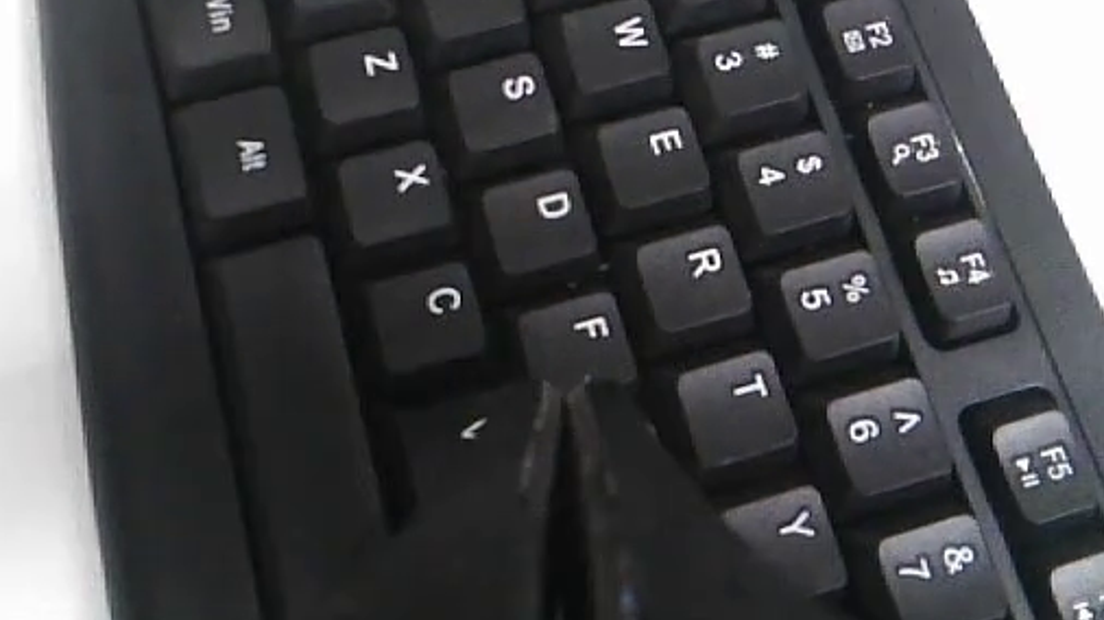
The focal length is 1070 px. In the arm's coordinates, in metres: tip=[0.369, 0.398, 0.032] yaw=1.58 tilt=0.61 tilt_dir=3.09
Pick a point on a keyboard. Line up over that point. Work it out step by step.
Keyboard: at (498, 62)
Spot straight below the gripper: (547, 511)
Offset right in the image: about -0.008 m
Offset up in the image: about 0.066 m
Image right, in the arm's axes = (cos(yaw), sin(yaw)) = (cos(1.58), sin(1.58)) = (-0.009, 1.000)
Image up, in the arm's axes = (-sin(yaw), cos(yaw)) = (-1.000, -0.009)
Move = offset right * image right + offset up * image up = -0.008 * (-0.009, 1.000) + 0.066 * (-1.000, -0.009) = (-0.066, -0.009) m
Goal = tip + move = (0.369, 0.398) + (-0.066, -0.009) = (0.303, 0.389) m
Length of the move = sqrt((-0.066)^2 + (-0.009)^2) = 0.067 m
Already lined up (within 0.02 m)? 0.067 >= 0.02, so no
